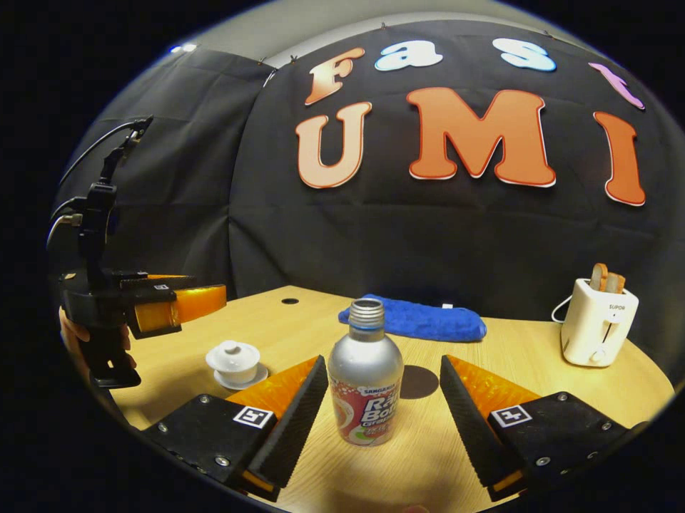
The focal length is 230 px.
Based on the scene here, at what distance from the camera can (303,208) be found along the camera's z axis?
2.224 ft

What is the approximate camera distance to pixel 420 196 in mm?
473

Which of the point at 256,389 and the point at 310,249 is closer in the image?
the point at 256,389

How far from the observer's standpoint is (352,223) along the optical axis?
59.2 cm

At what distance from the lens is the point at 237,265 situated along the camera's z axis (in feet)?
2.789

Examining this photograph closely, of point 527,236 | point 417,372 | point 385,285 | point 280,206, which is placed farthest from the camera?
point 280,206

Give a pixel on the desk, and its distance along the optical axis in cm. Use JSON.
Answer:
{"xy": [551, 370], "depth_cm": 19.6}

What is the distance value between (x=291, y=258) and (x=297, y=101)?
26.19 inches

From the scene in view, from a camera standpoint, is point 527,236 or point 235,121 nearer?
point 527,236

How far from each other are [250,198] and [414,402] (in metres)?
0.871

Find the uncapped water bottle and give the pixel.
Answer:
(366,380)

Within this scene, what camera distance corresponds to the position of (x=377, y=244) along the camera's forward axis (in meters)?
0.565

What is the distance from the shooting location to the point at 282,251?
760 mm

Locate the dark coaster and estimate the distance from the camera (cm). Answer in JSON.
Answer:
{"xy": [417, 382], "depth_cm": 26.0}

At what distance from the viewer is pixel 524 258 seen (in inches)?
14.36

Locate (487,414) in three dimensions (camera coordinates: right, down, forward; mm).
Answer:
(57, 77, 60)

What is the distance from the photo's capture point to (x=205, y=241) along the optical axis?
790 millimetres

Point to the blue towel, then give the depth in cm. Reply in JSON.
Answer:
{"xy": [423, 322], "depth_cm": 41.3}

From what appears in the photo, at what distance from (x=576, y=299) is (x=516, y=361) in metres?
0.178

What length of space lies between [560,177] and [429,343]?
47.1cm

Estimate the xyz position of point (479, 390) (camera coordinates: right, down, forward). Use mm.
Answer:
(65, 78, 81)
